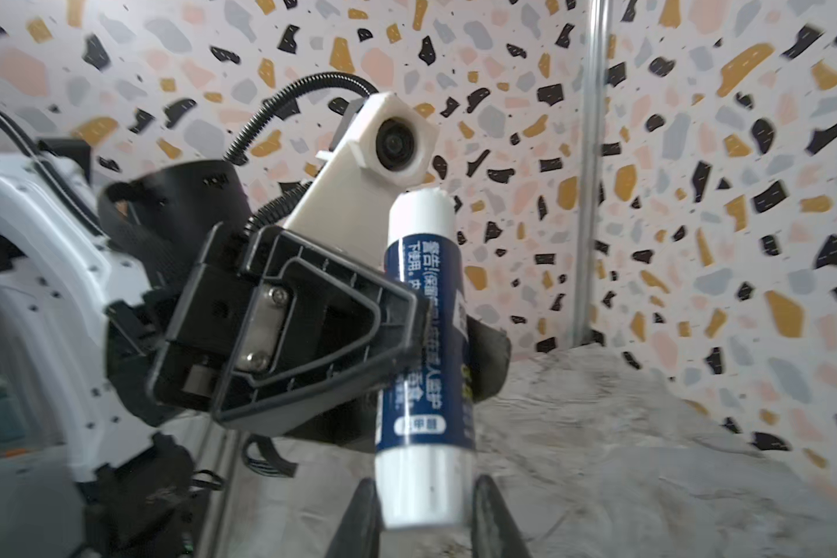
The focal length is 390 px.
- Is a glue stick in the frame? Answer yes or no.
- Yes
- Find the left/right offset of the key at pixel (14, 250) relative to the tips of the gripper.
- Can't see any key
